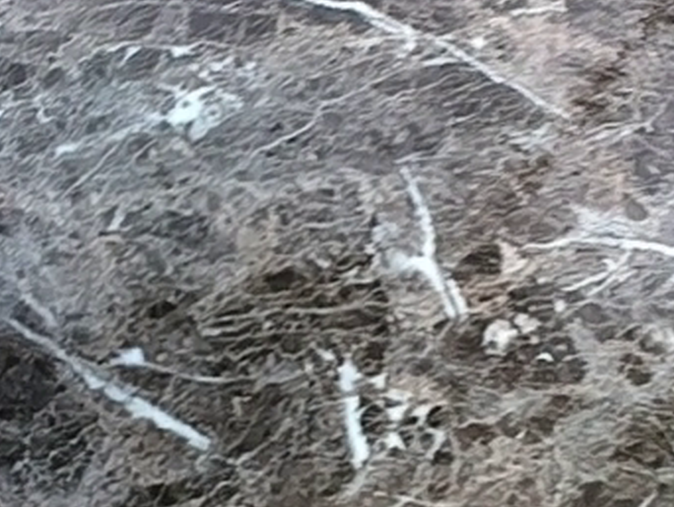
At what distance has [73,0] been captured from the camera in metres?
0.296

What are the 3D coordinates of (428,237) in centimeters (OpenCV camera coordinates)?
(3.8, -0.6, 28.3)

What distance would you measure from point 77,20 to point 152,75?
0.169ft

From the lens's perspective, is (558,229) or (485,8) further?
(485,8)

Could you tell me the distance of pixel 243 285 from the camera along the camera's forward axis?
9.99 inches

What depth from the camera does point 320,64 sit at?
311 mm

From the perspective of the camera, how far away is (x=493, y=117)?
0.322 metres

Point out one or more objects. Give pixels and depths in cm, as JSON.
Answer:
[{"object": "counter", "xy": [200, 144], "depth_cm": 27.6}]

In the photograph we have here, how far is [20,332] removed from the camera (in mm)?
224

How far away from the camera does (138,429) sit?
8.69 inches

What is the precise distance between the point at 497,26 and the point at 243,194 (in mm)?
183

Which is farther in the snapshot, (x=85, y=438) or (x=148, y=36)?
(x=148, y=36)

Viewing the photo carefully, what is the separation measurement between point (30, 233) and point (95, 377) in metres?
0.063

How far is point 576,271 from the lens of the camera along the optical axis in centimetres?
29.4

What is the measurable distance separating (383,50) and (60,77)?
156mm

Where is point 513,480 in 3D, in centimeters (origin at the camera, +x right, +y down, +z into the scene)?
(6.9, 8.6, 24.5)

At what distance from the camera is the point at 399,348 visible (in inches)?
10.14
